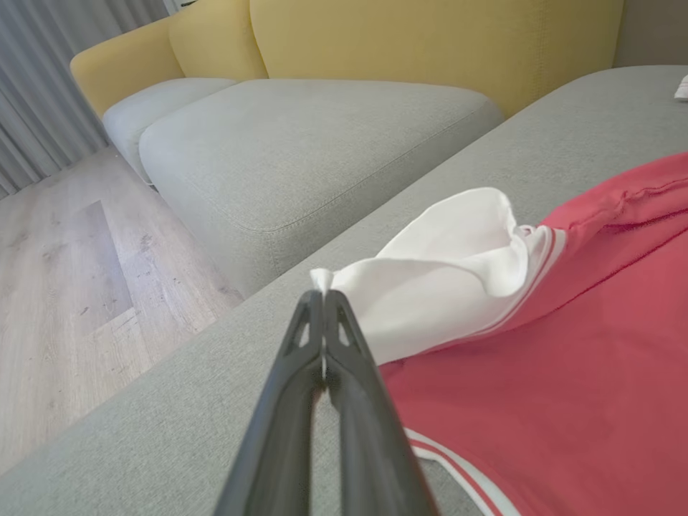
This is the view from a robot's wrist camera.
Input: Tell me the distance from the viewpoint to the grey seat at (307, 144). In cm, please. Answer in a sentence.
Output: It's about 61.6 centimeters away.
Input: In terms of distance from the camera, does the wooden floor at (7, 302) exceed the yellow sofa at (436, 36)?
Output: yep
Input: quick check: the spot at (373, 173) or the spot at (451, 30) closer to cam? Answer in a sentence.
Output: That's the spot at (373, 173).
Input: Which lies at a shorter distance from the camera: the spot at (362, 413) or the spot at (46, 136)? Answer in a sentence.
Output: The spot at (362, 413) is nearer.
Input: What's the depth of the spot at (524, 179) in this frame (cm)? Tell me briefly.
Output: Looks like 34.6 centimeters.
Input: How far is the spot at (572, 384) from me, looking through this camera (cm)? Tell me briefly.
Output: Estimated at 17.2 centimeters.
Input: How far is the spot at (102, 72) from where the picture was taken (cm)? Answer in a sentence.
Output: The camera is 200.4 centimeters from the spot at (102, 72).
